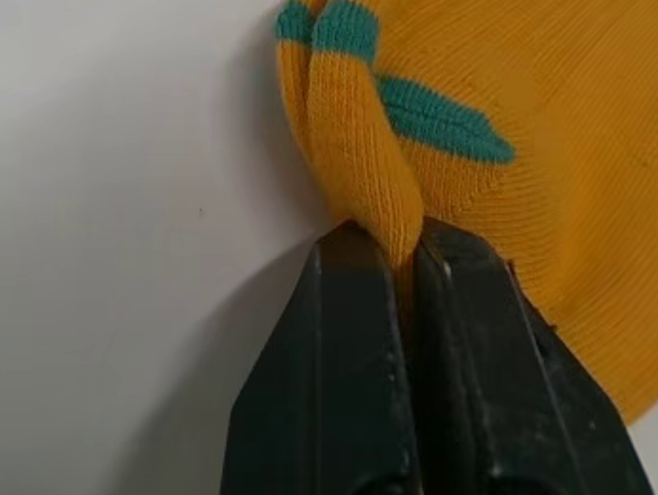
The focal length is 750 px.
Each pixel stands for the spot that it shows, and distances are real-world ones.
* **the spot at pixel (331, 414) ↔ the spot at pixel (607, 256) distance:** 7.0 cm
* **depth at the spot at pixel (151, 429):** 8.7 cm
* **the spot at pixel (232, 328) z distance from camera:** 9.5 cm
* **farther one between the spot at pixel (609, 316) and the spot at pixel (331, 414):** The spot at pixel (609, 316)
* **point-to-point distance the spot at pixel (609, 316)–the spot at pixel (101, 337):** 7.1 cm
